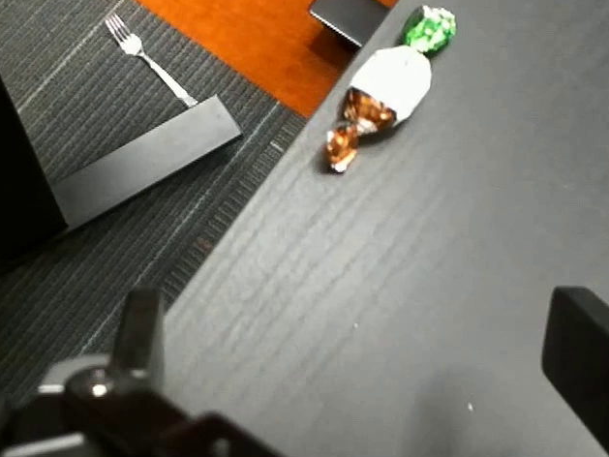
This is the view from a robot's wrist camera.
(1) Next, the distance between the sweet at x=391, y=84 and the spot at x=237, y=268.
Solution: roughly 73 millimetres
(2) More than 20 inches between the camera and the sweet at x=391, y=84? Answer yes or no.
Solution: no
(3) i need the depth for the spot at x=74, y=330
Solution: It's about 910 millimetres away.
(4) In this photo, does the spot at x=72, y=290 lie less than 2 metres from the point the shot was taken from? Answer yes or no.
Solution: yes
